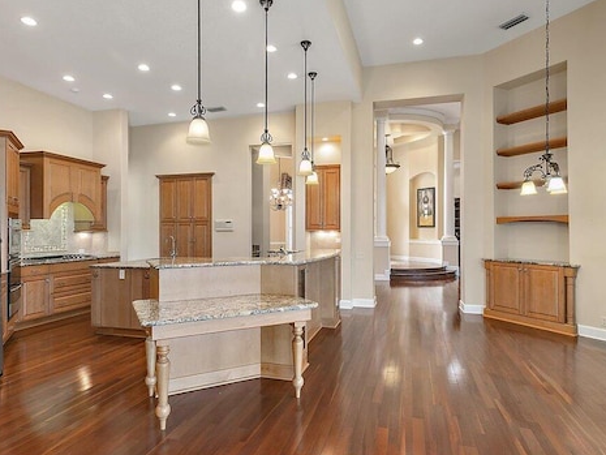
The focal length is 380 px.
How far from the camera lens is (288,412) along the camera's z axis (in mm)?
2809

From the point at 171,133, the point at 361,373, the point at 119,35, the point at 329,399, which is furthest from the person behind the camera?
the point at 171,133

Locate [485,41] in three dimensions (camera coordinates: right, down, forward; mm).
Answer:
(2725, -2787, 5611)

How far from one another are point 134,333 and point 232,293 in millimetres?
2133

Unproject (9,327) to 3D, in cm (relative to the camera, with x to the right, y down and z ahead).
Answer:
(-353, 121, 452)

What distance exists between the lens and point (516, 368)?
369cm

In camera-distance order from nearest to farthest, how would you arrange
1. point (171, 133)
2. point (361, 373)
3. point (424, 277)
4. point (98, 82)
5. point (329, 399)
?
point (329, 399) → point (361, 373) → point (98, 82) → point (171, 133) → point (424, 277)

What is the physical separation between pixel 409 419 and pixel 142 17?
4573 millimetres

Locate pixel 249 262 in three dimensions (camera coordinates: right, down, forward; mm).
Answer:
(-499, 327, 3505)

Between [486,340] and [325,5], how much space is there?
4.17m

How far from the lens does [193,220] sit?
25.9 ft

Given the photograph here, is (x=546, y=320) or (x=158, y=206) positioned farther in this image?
(x=158, y=206)

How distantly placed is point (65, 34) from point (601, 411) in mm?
6348

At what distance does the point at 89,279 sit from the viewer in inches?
240

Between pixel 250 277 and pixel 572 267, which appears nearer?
pixel 250 277

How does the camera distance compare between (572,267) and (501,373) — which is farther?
(572,267)

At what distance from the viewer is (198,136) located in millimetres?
3225

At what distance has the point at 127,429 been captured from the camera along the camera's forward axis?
2.58 metres

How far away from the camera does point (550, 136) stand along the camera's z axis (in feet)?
17.9

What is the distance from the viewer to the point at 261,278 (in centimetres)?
360

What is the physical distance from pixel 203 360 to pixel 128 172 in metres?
5.88

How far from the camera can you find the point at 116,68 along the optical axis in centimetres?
532

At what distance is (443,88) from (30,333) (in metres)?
7.09
